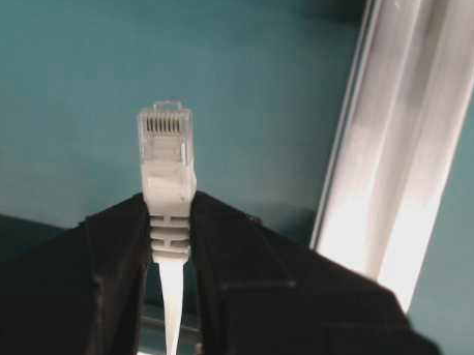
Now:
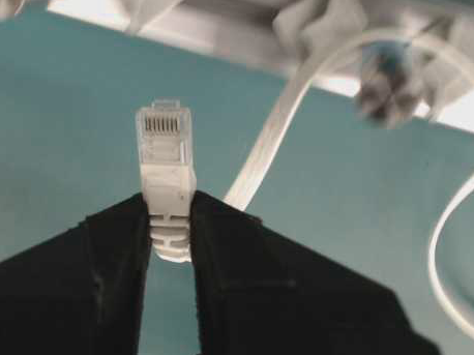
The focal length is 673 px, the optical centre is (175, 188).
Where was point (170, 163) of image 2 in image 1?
moved
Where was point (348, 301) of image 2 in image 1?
on the gripper
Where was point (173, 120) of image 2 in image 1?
moved
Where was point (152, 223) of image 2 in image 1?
moved
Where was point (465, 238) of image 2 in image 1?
out of view
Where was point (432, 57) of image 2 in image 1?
out of view
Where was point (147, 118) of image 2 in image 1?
moved
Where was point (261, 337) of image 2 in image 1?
on the gripper
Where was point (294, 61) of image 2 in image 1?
out of view
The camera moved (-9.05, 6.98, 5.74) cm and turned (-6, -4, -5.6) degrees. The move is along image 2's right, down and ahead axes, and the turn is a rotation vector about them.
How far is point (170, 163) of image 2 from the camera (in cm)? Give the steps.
Match in image 1: it moved, so can't triangulate
Estimated depth ≈ 14.7 cm
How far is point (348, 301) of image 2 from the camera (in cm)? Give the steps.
Match in image 1: it moves with the camera, so can't triangulate
Estimated depth ≈ 8.6 cm
